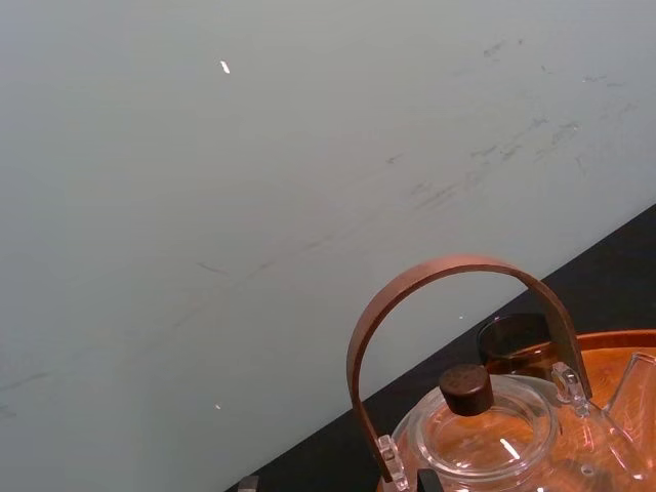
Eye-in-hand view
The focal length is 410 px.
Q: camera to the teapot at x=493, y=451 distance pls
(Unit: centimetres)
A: Close to 19.5 cm.
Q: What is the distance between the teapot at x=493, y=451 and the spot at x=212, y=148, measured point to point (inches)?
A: About 12.5 in.
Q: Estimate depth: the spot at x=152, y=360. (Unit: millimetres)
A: The camera is 394 mm from the spot at x=152, y=360.
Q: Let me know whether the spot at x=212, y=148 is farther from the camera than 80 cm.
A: No
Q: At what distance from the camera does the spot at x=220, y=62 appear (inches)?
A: Looks like 14.0 in.
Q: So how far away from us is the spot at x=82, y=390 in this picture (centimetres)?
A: I'd say 38.2 cm.
